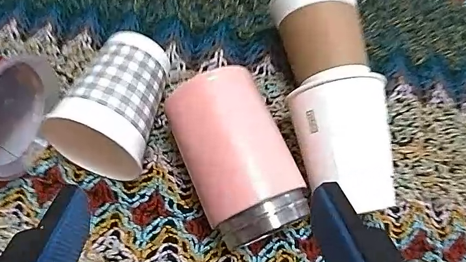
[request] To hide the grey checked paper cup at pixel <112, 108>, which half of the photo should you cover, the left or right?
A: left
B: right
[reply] A: left
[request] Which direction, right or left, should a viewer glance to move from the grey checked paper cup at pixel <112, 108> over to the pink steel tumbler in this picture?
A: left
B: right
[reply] B: right
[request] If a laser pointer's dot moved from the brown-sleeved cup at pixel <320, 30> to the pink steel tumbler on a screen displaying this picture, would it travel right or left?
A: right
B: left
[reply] B: left
